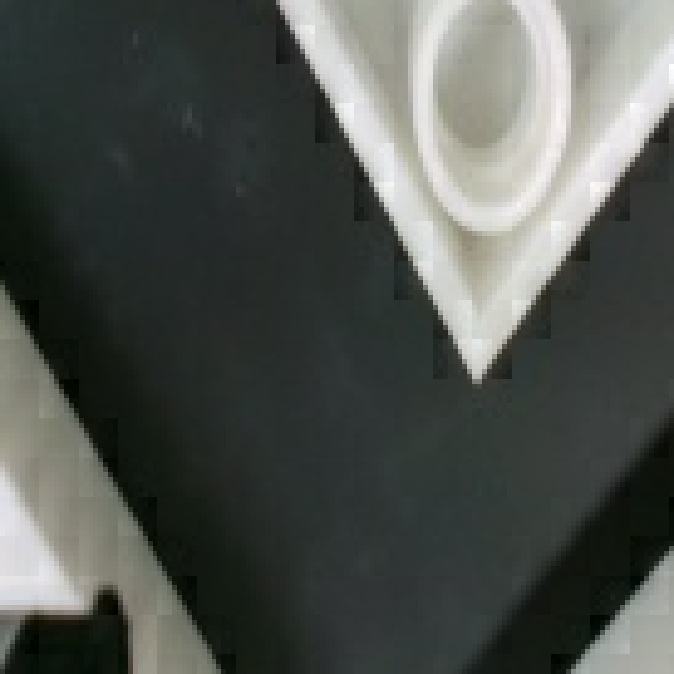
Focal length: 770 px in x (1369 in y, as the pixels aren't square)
[request] How far is the surface at (x=204, y=56) from me, looking through this camera (metres)? Format: JSON
[reply] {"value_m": 0.184}
[request] Check: the surface at (x=209, y=464) nearer than 0.1 metres to camera? Format: JSON
[reply] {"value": false}
[request] Please report the distance between the lens and the surface at (x=558, y=86). In metres, please. Format: JSON
[reply] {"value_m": 0.151}
[request] How far away from the viewer does the surface at (x=548, y=386) sit (metres)? Format: JSON
[reply] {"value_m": 0.196}
[request] Report the depth value at the surface at (x=553, y=51). In metres, please. Format: JSON
[reply] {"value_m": 0.150}
[request] How far is it from the surface at (x=258, y=120) over to the surface at (x=553, y=51) (metres)? Format: JSON
[reply] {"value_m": 0.071}
[request] Give me the range from the camera to the surface at (x=563, y=179). In metres, please. Format: JSON
[reply] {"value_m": 0.157}
[request] camera to the surface at (x=258, y=120) distance pls
In metres, please. Format: JSON
[reply] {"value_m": 0.186}
